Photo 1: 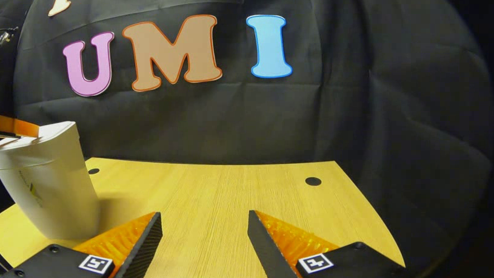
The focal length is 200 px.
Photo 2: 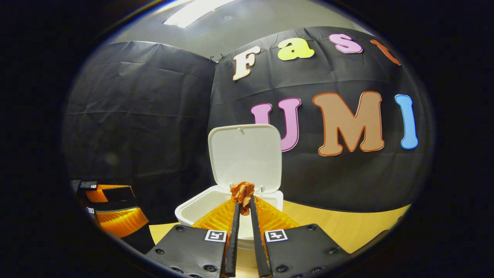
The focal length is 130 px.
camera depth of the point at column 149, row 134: 0.76 metres.
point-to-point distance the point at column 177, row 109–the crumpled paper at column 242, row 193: 0.97 metres.
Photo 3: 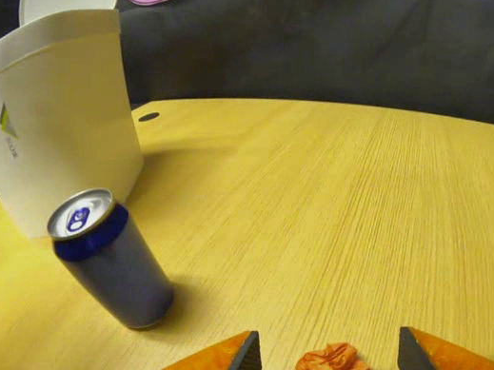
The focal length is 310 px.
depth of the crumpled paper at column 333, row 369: 0.14 metres.
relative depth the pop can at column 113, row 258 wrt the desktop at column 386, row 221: -0.10 metres.
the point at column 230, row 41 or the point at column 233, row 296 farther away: The point at column 230, row 41.
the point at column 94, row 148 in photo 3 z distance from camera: 0.30 metres.
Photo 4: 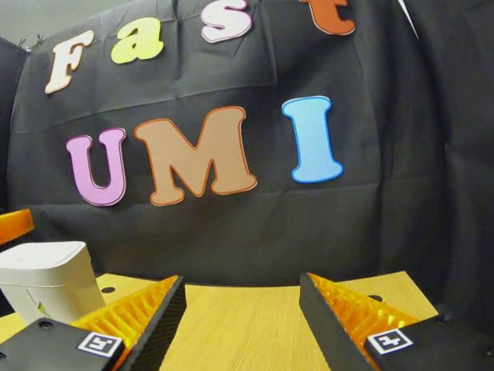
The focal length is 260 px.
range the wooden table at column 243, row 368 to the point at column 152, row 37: 1.16 metres.
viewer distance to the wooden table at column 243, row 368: 0.37 metres.
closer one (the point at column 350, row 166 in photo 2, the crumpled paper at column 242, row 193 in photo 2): The crumpled paper at column 242, row 193 in photo 2.
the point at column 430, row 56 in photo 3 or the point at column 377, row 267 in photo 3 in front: The point at column 377, row 267 in photo 3.
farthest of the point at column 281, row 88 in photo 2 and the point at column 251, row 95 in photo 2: The point at column 251, row 95 in photo 2.
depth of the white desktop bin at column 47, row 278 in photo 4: 0.32 metres.
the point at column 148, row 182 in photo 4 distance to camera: 0.81 metres.
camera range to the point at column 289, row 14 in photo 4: 0.72 metres.
